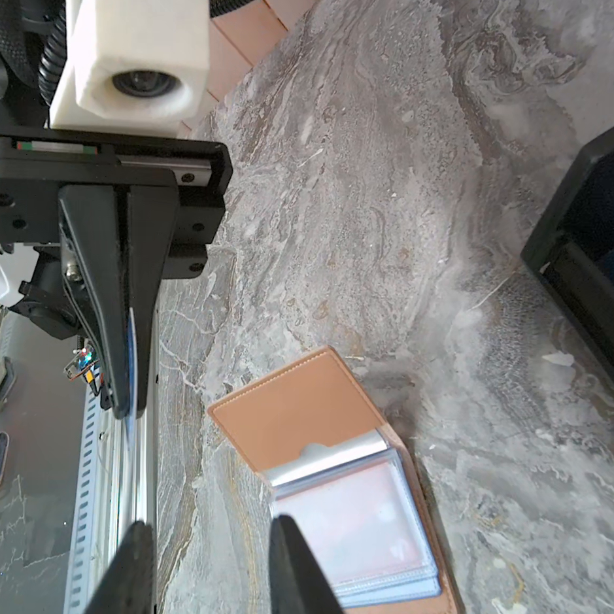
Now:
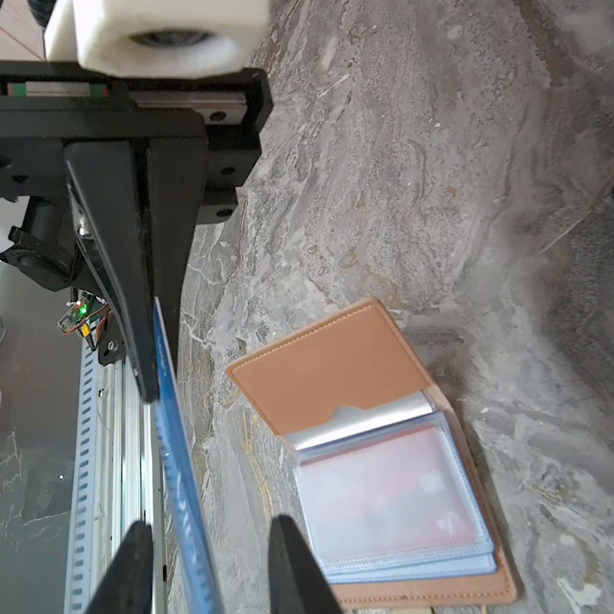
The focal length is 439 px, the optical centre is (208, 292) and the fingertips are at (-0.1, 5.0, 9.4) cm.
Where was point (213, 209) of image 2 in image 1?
[186, 262]
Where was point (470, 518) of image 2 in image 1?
[417, 544]
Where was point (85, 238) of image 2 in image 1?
[72, 272]
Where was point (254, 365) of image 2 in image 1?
[231, 406]
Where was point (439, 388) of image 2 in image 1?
[392, 427]
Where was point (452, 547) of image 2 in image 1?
[403, 572]
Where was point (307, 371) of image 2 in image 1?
[276, 411]
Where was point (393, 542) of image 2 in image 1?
[354, 569]
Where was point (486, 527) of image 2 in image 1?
[431, 553]
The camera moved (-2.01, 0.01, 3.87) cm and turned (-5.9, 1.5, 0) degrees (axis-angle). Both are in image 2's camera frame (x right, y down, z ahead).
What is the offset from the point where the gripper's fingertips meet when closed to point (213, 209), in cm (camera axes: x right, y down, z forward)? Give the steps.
In image 1: (186, 262)
Lens distortion: small
Corrected for the turn = (186, 262) rotated by (5.9, -1.5, 0) degrees = (174, 216)
Parallax in x = 174 - 213 = -39 px
Pixels from centre = 174 - 208 = -34 px
Depth = (focal length · move right - pixels from centre · move ahead) / parallax = (439 · (-2.01) - (-34) · 3.87) / (-39) = (-882.39 - (-131.58)) / (-39) = -750.81 / (-39) = 19.3 cm
Right of the camera ≈ 0.2 cm
Down from the camera ≈ -3.4 cm
Offset = (right, down, depth) - fingertips = (0.2, -3.4, 19.3) - (-0.1, 5.0, 9.4) = (0.3, -8.4, 9.9) cm
Between the fingers? no
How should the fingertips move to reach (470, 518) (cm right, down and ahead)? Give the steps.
In image 1: (417, 544)
Lens distortion: small
Corrected for the turn = (417, 544) rotated by (5.9, -1.5, 0) degrees = (393, 485)
Parallax in x = 393 - 470 = -77 px
Pixels from centre = 393 - 208 = 185 px
Depth = (focal length · move right - pixels from centre · move ahead) / parallax = (439 · (-2.01) - 185 · 3.87) / (-77) = (-882.39 - 715.95) / (-77) = -1598.34 / (-77) = 20.8 cm
Right of the camera ≈ 12.5 cm
Down from the camera ≈ 10.1 cm
Offset = (right, down, depth) - fingertips = (12.5, 10.1, 20.8) - (-0.1, 5.0, 9.4) = (12.6, 5.1, 11.4) cm
Between the fingers? no
